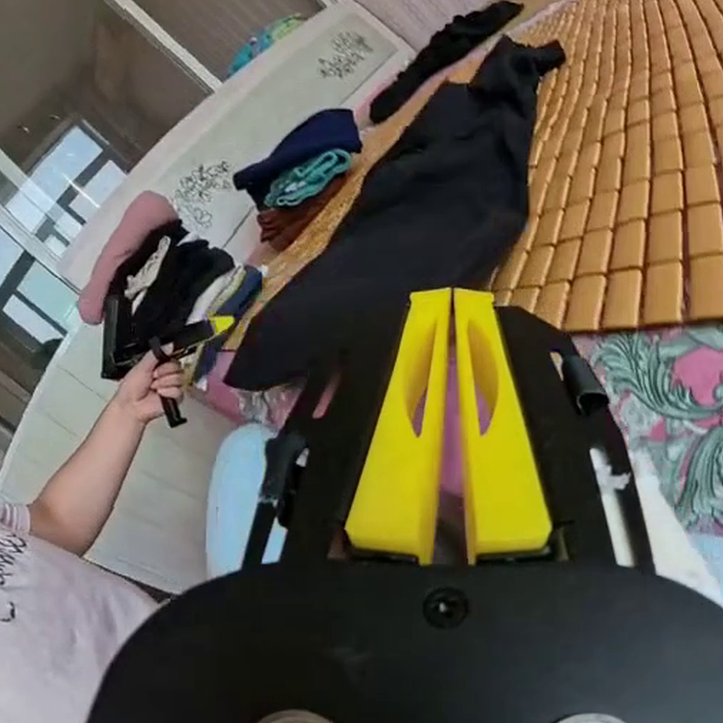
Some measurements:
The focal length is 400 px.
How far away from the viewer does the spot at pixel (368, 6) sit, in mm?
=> 1767
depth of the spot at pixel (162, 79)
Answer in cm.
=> 147.0
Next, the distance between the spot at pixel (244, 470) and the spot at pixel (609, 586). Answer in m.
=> 0.638
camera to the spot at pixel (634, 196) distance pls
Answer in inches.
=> 9.0
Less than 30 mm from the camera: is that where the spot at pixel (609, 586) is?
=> no
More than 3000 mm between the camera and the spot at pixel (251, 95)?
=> no
